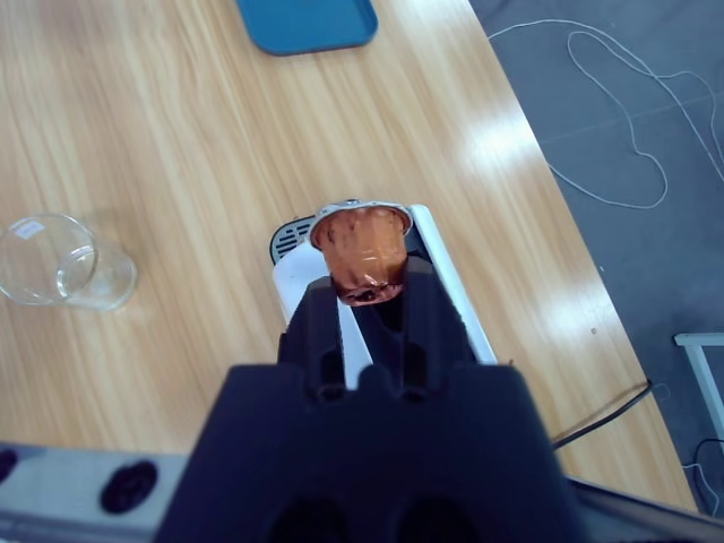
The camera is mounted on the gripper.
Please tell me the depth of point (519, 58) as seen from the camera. Estimated at 1547 mm.
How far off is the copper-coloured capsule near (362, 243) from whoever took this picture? About 109 mm.
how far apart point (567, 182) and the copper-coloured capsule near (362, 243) roughly 1691 mm
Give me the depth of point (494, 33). Close to 1539 mm.
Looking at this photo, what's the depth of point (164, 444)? Depth: 313 mm.
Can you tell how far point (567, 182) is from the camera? Maybe 1486 mm.
